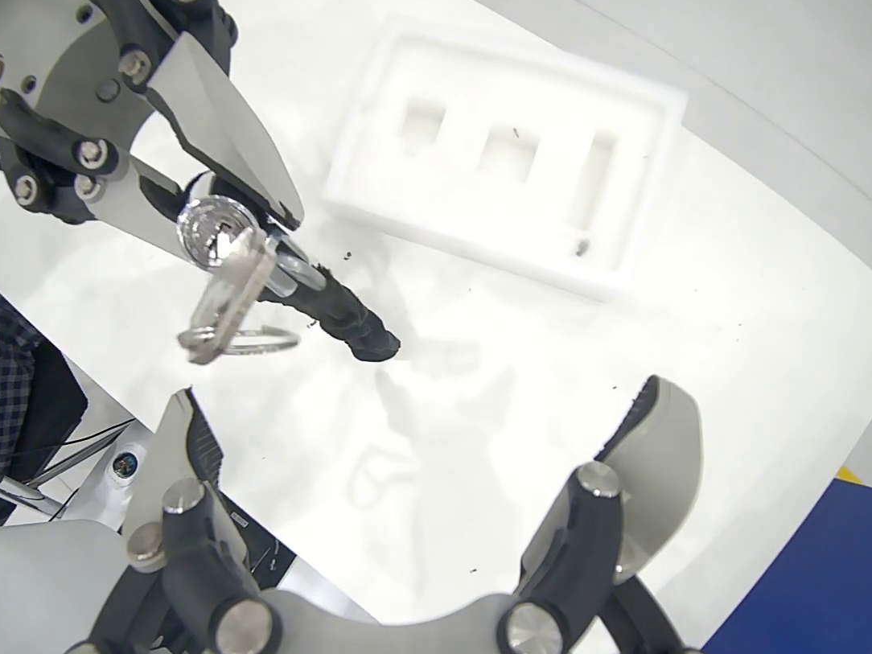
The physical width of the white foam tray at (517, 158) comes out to 30.7 centimetres.
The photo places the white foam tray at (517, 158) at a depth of 37.2 centimetres.
